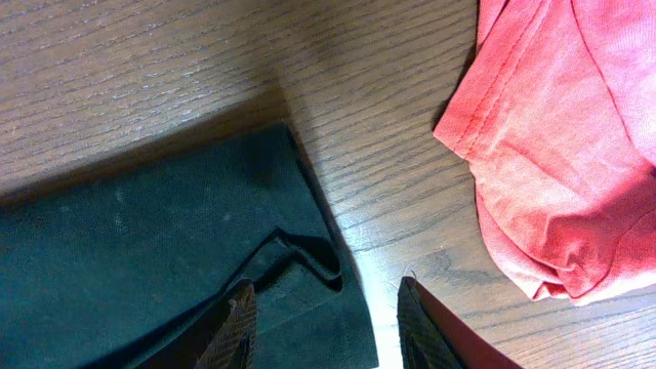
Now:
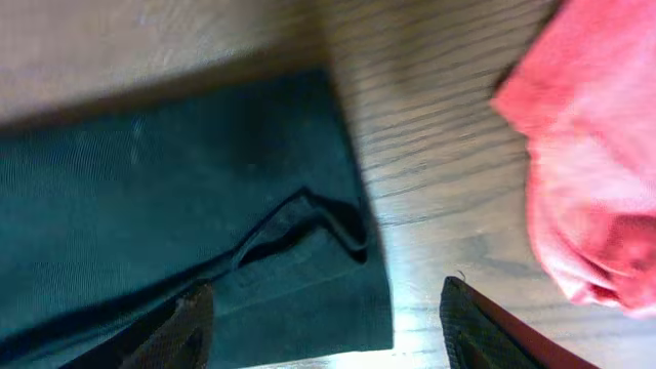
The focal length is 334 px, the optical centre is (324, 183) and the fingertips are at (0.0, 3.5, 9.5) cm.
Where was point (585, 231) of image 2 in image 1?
[529, 235]
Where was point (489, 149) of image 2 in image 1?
[437, 174]
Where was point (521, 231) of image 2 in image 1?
[477, 242]
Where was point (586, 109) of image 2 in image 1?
[511, 133]
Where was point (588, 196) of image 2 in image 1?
[526, 205]
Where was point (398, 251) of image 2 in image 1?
[371, 274]
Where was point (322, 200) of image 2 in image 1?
[295, 238]
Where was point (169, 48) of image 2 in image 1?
[141, 118]
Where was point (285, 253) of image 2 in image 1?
[267, 290]
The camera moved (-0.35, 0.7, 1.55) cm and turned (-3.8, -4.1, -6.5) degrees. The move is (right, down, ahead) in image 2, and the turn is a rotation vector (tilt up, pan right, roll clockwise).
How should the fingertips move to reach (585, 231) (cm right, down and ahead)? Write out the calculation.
Match in image 1: (529, 235)
Lens distortion: small
With the camera's turn undone = (529, 235) rotated by (3.8, 4.1, 6.5) degrees = (555, 239)
Shift in x = 555 − 585 = -30 px
Pixels from centre = 555 − 324 = 231 px
Depth = (focal length × move right − pixels from centre × move ahead) ÷ shift = (334 × (-0.35) − 231 × 1.55) ÷ (-30) = (-116.9 − 358.05) ÷ (-30) = -474.95 ÷ (-30) = 15.8 cm
Right of the camera ≈ 12.5 cm
Down from the camera ≈ 2.3 cm
Offset = (right, down, depth) − fingertips = (12.5, 2.3, 15.8) − (0.0, 3.5, 9.5) = (12.5, -1.2, 6.3) cm
Between the fingers? no
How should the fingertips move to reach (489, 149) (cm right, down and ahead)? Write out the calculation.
Match in image 1: (437, 174)
Lens distortion: small
With the camera's turn undone = (437, 174) rotated by (3.8, 4.1, 6.5) degrees = (466, 166)
Shift in x = 466 − 489 = -23 px
Pixels from centre = 466 − 324 = 142 px
Depth = (focal length × move right − pixels from centre × move ahead) ÷ shift = (334 × (-0.35) − 142 × 1.55) ÷ (-23) = (-116.9 − 220.1) ÷ (-23) = -337 ÷ (-23) = 14.7 cm
Right of the camera = (x − centre x) × depth ÷ focal length = (489 − 324) × 14.7 ÷ 334 = 7.3 cm
Down from the camera = (y − centre y) × depth ÷ focal length = (149 − 183) × 14.7 ÷ 334 = -1.5 cm
Offset = (right, down, depth) − fingertips = (7.3, -1.5, 14.7) − (0.0, 3.5, 9.5) = (7.3, -5.0, 5.2) cm
Between the fingers? no
